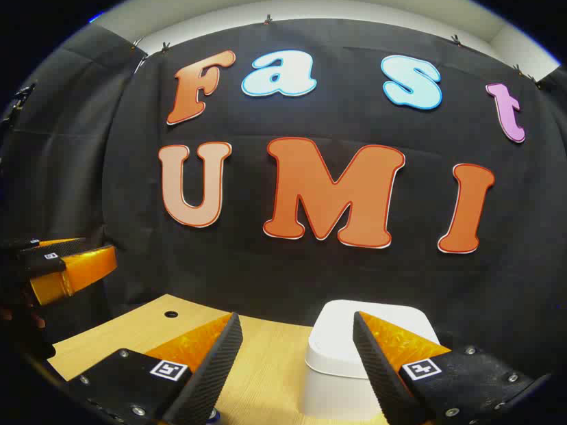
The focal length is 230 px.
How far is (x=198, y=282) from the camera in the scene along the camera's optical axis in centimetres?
72.9

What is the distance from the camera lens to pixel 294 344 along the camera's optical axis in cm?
56.6

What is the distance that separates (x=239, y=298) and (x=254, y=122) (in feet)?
2.09

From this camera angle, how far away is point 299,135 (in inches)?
20.65

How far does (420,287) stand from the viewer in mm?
536

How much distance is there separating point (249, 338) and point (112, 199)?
0.73 meters

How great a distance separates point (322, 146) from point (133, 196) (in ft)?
2.23

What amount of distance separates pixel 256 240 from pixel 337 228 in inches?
9.04

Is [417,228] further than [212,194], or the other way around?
[212,194]

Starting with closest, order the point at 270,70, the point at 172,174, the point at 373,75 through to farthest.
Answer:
the point at 373,75
the point at 270,70
the point at 172,174

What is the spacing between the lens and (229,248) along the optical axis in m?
0.65

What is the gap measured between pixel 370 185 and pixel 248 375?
0.63 metres

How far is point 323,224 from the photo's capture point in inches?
21.78

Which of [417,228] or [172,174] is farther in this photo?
[172,174]

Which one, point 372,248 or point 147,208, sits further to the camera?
point 147,208

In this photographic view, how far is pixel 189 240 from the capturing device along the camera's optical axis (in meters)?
0.69

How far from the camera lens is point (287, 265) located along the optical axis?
2.010 ft

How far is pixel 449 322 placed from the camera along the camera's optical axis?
525 millimetres

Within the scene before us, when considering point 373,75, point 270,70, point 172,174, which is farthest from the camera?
point 172,174

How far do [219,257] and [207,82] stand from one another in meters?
0.65

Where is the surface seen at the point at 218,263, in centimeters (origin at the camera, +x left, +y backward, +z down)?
(21.6, -67.9, 18.8)

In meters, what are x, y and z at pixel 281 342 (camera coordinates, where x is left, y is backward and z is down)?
(0.011, -0.573, 0.458)

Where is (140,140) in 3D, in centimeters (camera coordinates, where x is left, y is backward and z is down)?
(53.0, -64.0, -30.6)
